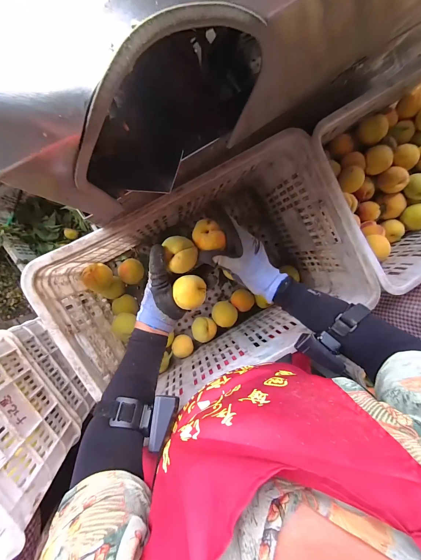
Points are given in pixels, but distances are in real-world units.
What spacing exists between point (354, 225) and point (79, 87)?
46.6 cm

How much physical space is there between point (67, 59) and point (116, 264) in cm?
57.4

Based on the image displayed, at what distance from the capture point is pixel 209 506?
0.163m

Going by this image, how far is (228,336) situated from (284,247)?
0.294m

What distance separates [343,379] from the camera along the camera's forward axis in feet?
0.950

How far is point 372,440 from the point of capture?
0.646 ft

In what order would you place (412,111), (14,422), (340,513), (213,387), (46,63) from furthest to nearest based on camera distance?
(412,111)
(14,422)
(213,387)
(340,513)
(46,63)

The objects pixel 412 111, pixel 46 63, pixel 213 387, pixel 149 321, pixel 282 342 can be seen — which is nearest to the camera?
pixel 46 63

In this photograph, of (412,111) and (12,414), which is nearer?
(12,414)

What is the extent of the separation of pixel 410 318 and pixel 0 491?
0.854 metres

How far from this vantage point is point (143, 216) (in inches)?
16.17

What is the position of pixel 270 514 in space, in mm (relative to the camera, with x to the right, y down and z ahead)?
(41, 160, 172)

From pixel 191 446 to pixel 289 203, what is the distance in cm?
51.1

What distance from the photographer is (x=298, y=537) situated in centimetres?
16.3

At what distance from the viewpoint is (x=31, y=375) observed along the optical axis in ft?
2.144

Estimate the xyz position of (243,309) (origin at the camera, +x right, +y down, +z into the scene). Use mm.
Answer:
(87, 77, 664)

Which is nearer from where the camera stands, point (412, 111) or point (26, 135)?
point (26, 135)

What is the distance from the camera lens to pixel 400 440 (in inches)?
7.67

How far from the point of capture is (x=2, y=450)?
469mm

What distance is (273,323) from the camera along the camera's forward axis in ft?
1.857

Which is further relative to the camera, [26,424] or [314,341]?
[26,424]

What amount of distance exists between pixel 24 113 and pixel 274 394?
0.962 feet

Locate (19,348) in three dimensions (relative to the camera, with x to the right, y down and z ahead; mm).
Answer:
(-495, 179, 654)
